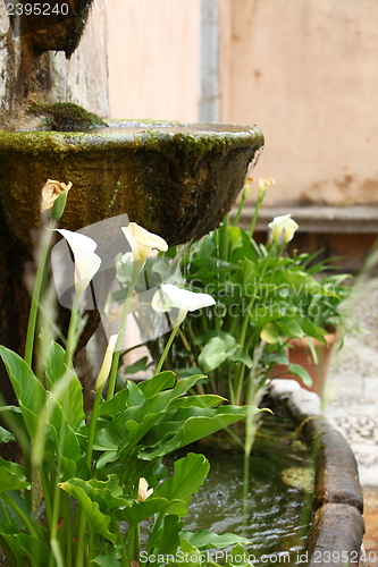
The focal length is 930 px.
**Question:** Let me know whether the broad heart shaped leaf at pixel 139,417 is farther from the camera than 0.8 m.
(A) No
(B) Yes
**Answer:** (B) Yes

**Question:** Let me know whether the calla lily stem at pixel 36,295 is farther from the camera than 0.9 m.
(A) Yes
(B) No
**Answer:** (A) Yes

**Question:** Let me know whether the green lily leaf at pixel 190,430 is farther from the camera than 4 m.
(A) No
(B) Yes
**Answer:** (A) No

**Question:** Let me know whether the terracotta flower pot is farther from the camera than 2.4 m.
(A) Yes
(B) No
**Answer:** (A) Yes

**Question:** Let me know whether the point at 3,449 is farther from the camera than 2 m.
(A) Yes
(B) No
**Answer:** (A) Yes

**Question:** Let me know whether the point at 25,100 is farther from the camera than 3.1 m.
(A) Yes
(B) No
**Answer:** (B) No

